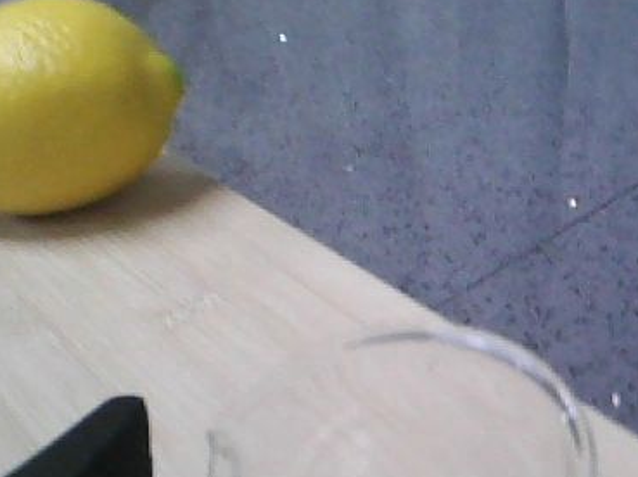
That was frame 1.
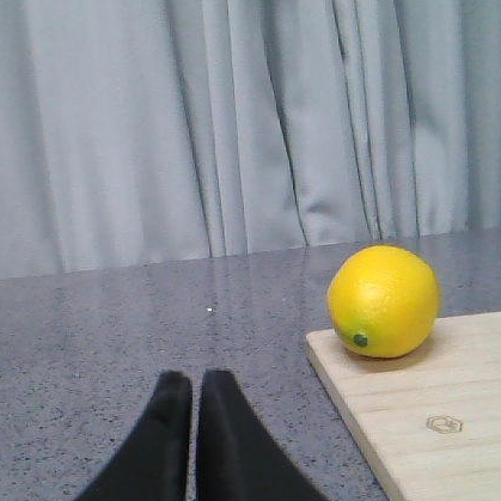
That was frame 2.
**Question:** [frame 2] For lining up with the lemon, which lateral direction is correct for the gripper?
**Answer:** Right.

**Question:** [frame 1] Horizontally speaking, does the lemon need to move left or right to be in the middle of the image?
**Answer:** Right.

